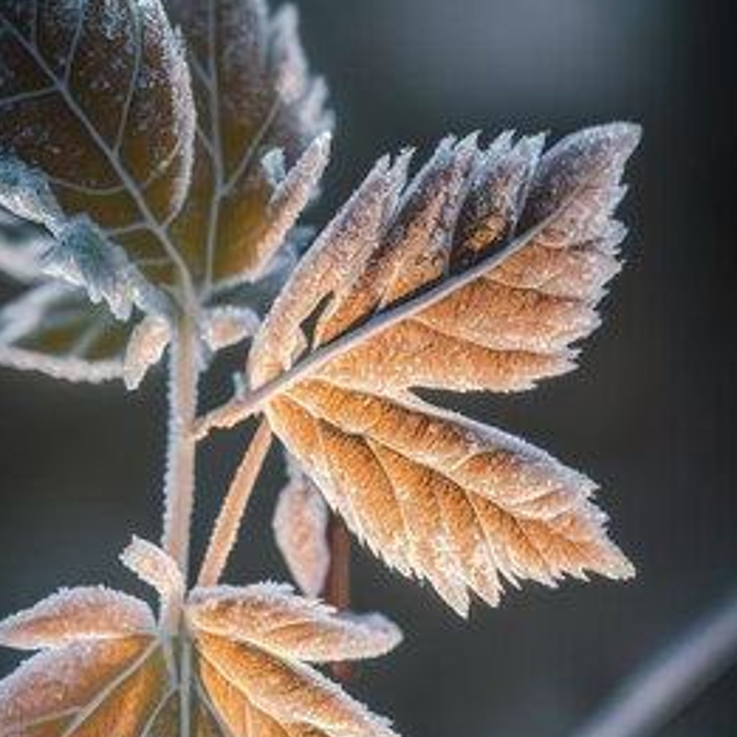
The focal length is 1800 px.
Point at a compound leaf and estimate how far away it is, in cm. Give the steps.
Location: (447, 345)
Edges: (413, 571), (498, 142)
Span in pixels = √((498 − 413)² + (571 − 142)²) = 437 px
True span ≈ 4.3 cm
Distance = focal length × true span / span in pixels = 1800 × 4.3 / 437 = 17.7 cm
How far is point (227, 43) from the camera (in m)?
0.212
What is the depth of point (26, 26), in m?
0.176
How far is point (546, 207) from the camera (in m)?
0.173
